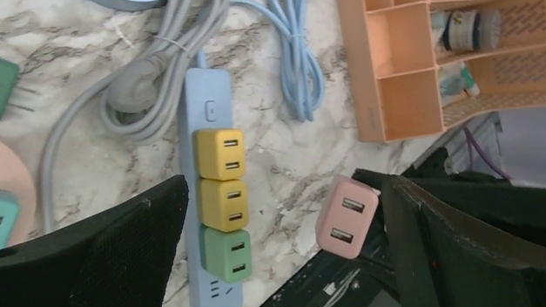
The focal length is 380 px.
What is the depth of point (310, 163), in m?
0.455
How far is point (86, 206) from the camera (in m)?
0.300
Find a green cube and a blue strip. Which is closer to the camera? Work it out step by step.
Green cube: pixel (225, 253), depth ≈ 30.0 cm
Blue strip: pixel (210, 99), depth ≈ 33.9 cm
Comparison: 30.0 < 33.9
Closer to the camera: green cube
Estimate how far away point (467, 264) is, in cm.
7.7
